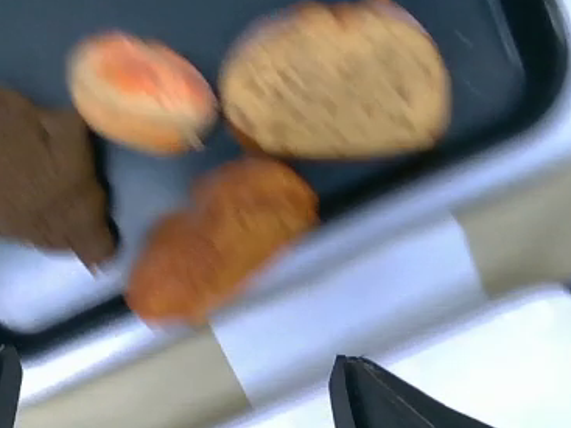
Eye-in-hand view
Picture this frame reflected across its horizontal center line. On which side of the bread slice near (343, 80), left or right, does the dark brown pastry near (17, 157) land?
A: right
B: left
B
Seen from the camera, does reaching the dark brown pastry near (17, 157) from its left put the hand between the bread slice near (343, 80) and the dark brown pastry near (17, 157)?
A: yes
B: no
B
